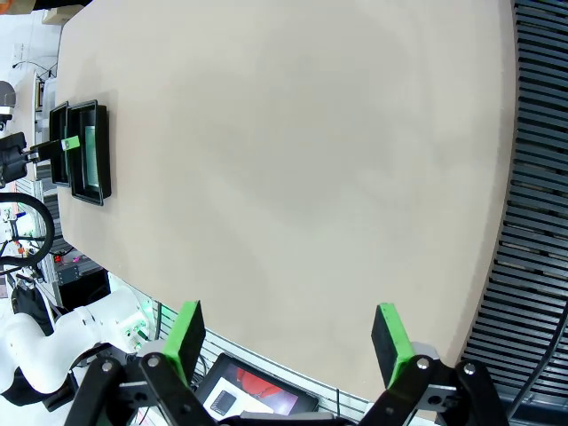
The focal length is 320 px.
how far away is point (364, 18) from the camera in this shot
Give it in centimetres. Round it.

Around 24 centimetres.

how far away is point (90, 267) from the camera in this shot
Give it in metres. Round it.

It's about 1.71 metres away.

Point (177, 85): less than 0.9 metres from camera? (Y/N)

Y

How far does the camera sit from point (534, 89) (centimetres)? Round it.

Point (534, 89) sits about 17 centimetres away.

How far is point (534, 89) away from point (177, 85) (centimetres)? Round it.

Straight line: 40 centimetres.

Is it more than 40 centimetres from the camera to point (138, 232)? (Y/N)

Y

